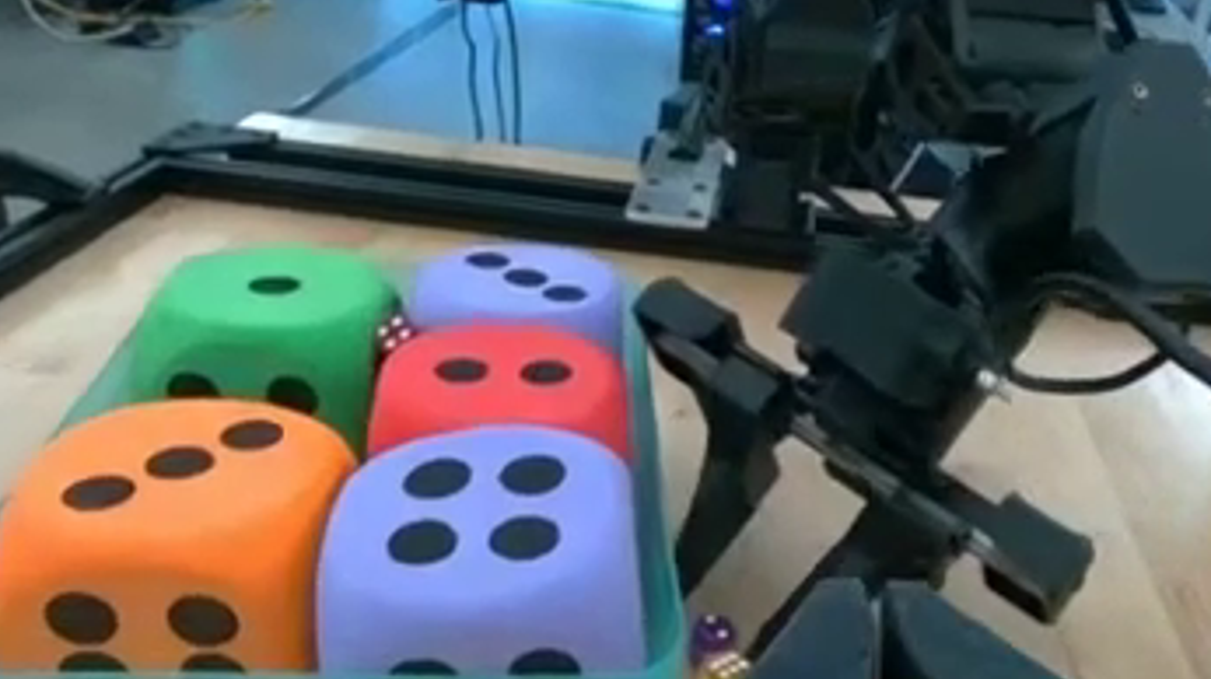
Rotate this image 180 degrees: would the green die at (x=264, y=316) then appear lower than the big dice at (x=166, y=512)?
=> yes
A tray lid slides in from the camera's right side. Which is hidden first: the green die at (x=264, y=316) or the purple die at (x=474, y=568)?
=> the purple die
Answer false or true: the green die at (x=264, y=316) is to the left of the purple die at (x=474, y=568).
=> true
